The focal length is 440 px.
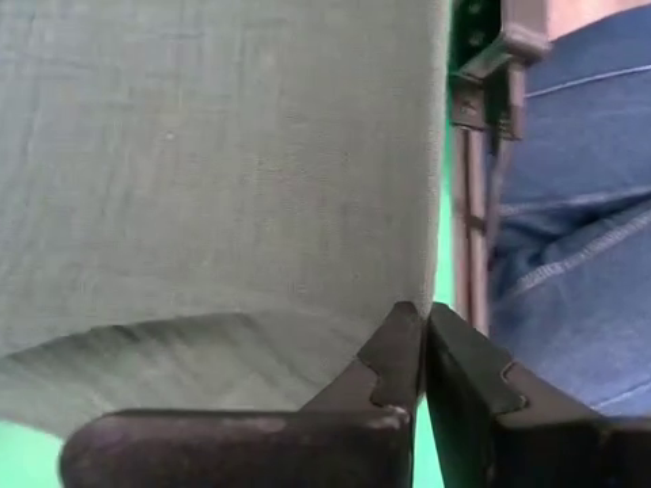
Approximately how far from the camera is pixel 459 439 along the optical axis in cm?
6.9

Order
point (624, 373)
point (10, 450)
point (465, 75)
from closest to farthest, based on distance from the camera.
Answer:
point (10, 450)
point (465, 75)
point (624, 373)

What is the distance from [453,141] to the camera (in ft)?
0.78

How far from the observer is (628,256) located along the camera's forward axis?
0.38 metres

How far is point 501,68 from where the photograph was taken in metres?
0.21

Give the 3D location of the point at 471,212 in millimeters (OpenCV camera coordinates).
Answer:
(80, -17, 233)

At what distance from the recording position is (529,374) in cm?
6.6

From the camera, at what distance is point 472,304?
0.23m

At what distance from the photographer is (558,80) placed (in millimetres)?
400

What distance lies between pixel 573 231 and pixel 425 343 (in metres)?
0.43

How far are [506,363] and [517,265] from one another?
1.237 ft

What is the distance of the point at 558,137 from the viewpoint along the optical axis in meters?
0.41

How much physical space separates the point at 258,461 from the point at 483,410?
3.5cm

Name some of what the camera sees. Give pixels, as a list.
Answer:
- greyish-green cloth [172,176]

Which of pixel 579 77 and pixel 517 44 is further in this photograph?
pixel 579 77

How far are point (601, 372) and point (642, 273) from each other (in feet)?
0.33

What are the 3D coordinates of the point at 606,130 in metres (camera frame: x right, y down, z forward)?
(0.271, -0.109, 0.398)

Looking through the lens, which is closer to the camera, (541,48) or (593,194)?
(541,48)
